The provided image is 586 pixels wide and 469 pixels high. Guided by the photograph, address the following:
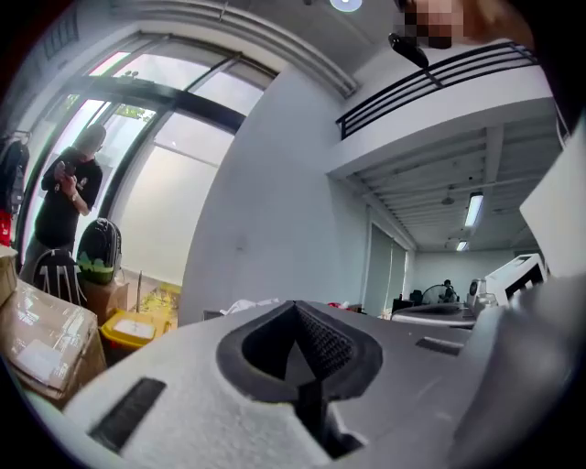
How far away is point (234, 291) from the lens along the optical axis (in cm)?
99.2

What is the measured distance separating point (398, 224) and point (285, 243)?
330.4 centimetres

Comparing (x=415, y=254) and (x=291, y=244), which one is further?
(x=415, y=254)

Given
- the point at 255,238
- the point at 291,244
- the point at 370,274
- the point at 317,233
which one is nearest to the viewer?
the point at 255,238

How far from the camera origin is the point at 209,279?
0.897 meters

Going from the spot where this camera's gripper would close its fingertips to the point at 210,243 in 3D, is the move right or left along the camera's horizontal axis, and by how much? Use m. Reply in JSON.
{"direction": "left", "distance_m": 0.629}

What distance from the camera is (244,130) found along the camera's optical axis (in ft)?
3.707

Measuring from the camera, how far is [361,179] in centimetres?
205.0

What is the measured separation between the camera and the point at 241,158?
1105mm

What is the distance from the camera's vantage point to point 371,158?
1.335 metres

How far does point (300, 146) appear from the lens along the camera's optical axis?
1516 mm

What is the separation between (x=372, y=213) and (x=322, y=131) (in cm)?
171.2

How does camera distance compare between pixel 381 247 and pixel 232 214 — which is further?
pixel 381 247

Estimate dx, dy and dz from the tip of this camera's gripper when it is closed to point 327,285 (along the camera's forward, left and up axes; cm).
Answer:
(144.6, -39.4, -56.9)

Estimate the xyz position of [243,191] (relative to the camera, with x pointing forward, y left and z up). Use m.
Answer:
(1.106, 0.430, 0.353)

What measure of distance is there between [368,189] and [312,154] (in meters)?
1.247

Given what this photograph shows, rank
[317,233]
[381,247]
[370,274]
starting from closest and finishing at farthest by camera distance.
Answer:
[317,233] → [370,274] → [381,247]

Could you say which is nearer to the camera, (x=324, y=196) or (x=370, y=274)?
(x=324, y=196)

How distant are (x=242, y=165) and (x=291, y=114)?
3.617 ft

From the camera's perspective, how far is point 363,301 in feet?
6.468

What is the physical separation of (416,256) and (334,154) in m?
5.412

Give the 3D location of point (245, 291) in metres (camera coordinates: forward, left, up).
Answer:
(1.041, 0.390, -0.480)

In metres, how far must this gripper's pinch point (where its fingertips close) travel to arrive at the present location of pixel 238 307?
0.546

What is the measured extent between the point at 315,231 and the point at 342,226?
0.539m

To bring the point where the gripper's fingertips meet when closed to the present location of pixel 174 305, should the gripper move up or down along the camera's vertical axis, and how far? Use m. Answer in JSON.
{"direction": "down", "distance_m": 0.591}

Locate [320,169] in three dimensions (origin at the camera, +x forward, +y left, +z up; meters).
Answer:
(1.671, -0.342, 0.834)

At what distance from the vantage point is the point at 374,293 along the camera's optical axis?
7.993 feet
